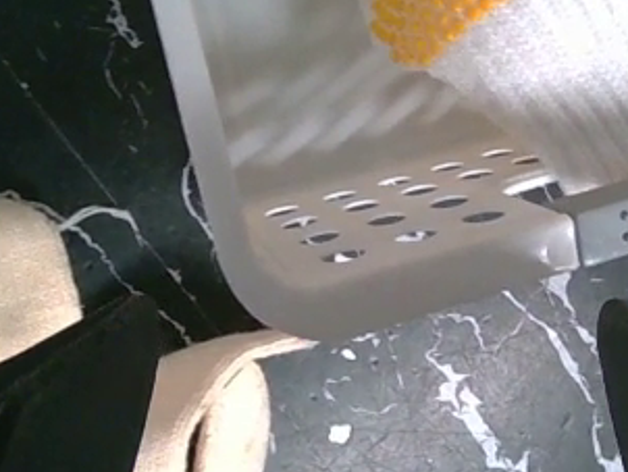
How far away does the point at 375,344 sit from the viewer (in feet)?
0.77

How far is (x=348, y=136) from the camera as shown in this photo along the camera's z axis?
22.1 centimetres

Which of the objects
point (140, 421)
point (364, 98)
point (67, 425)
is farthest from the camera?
point (364, 98)

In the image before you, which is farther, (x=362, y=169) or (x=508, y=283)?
(x=362, y=169)

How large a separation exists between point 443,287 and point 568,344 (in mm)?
122

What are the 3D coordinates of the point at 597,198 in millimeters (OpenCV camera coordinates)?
(56, -7, 156)

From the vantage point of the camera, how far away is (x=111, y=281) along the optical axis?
0.697ft

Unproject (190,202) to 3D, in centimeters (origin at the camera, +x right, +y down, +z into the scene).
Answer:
(-3.2, -0.9, 21.4)

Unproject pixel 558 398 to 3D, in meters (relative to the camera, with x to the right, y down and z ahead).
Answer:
(0.077, 0.051, 0.253)

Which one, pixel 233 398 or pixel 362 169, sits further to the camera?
pixel 362 169

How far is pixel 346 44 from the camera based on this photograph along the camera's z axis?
21.7 centimetres

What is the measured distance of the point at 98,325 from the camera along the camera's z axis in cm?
12.9

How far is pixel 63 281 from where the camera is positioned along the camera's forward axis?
0.658 ft

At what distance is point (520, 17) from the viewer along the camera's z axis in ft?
0.55

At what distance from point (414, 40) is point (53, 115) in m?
0.09

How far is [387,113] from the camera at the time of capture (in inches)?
8.79

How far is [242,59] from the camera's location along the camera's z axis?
0.21 metres

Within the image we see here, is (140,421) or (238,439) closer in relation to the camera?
(140,421)

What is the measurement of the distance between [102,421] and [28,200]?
0.312 ft

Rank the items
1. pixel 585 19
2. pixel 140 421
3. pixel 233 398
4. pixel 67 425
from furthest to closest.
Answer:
pixel 233 398 → pixel 585 19 → pixel 140 421 → pixel 67 425

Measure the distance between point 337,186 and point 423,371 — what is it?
2.49 inches

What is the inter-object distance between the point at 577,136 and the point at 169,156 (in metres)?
0.10

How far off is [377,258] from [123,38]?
0.318 ft
